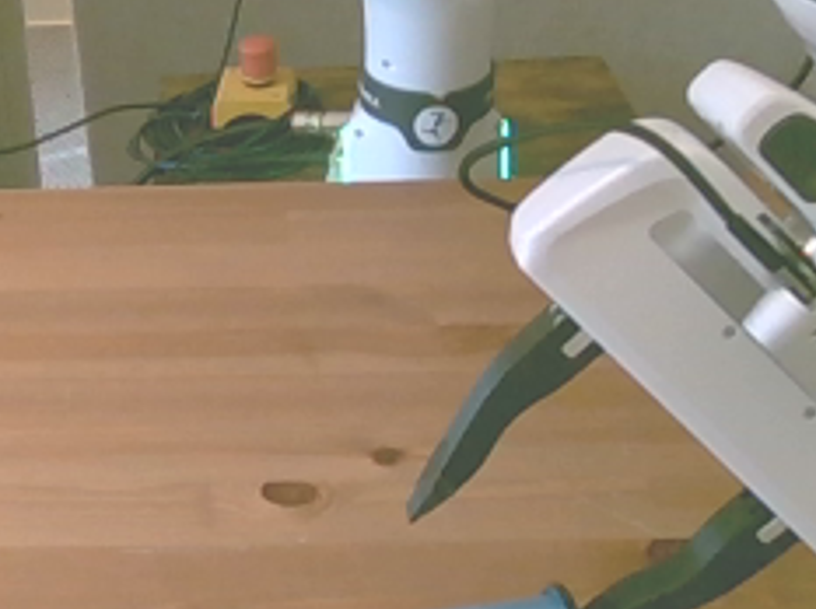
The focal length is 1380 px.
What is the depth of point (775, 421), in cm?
49.4
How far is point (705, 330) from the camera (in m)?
0.486
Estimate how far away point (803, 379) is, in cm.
48.9
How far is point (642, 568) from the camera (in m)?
0.538
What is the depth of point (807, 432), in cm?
49.5
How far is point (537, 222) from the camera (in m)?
0.479
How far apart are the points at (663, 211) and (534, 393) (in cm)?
8.1
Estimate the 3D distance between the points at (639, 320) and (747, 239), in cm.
4.5
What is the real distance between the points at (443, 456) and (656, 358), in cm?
8.8
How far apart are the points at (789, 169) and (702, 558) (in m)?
0.157
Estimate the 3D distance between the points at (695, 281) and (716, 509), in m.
0.103
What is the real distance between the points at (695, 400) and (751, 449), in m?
0.028
